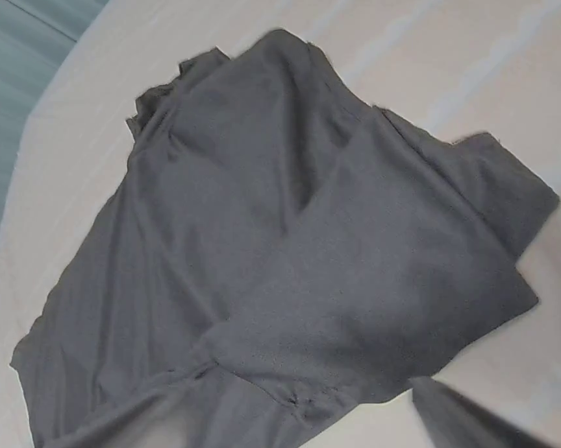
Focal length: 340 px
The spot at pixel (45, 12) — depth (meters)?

1.139 meters

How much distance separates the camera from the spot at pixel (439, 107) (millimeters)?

187 millimeters

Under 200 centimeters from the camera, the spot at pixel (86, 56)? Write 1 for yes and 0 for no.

1

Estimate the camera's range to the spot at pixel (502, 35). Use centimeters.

17.2 centimeters

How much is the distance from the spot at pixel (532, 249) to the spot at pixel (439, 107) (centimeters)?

10.1 centimeters

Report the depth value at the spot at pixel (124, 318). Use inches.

11.5 inches

